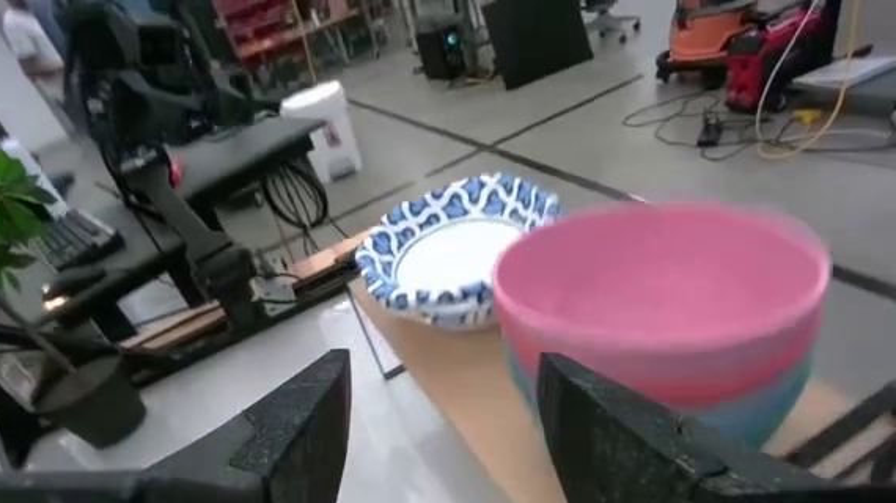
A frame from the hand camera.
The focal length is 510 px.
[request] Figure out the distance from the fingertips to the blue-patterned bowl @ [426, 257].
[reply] 39.8 cm.
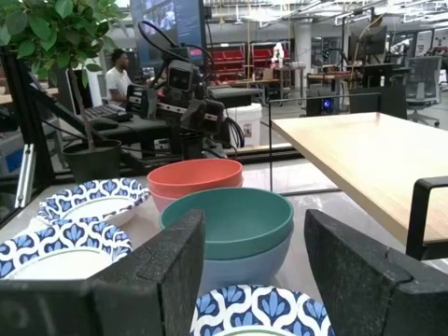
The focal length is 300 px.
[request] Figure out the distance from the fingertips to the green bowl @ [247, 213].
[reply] 29.5 cm.
